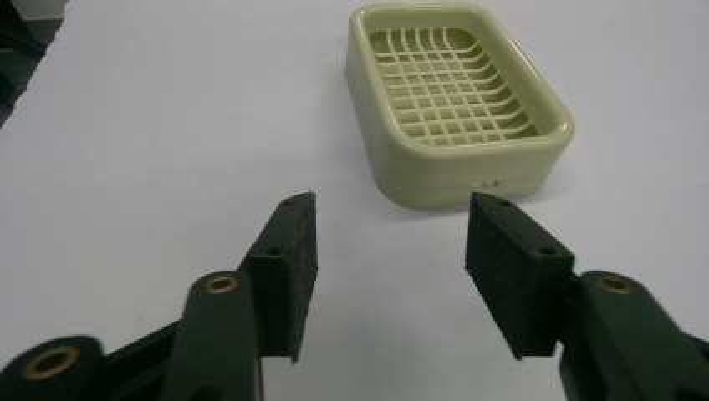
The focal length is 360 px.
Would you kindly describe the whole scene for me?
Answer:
A pale yellowish-green dish with rounded corners and a slatted grid inside rests on a plain white surface. Two black gripper fingers with brass-coloured rings at their joints reach in from the bottom corners. A dark area is visible past the edge of the surface at the upper left.
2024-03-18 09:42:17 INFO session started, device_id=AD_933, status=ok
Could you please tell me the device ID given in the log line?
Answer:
AD_933
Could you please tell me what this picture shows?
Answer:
It shows a pale green, rounded rectangular dish with a grid inside it, sitting on a white surface in front of two black gripper fingers.
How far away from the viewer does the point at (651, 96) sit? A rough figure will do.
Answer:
22 centimeters.
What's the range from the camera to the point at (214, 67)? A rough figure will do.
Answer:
22 centimeters.
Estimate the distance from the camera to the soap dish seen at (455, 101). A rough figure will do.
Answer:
19 centimeters.
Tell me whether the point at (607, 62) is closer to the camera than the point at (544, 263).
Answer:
No.
